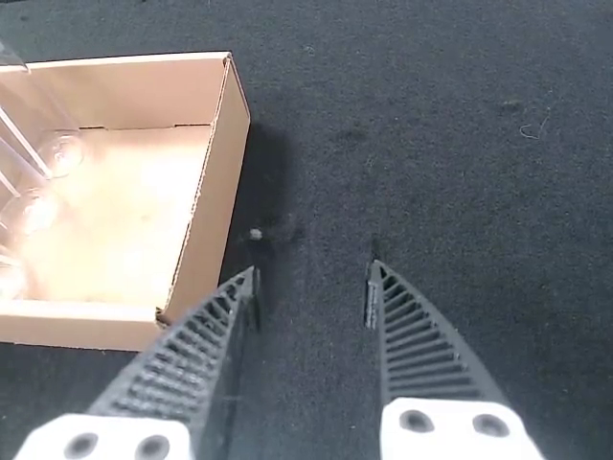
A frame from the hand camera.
Who's farther from the camera here, the surface at column 189, row 299 or the surface at column 280, row 43?
The surface at column 280, row 43.
Find which of the surface at column 167, row 235 and the surface at column 319, row 394 lies farther from the camera.
The surface at column 167, row 235.
The surface at column 431, row 144 is how far from the camera, in cm?
27 centimeters.
So how far away from us is the surface at column 544, row 22 in this picture, in cm?
32 centimeters.
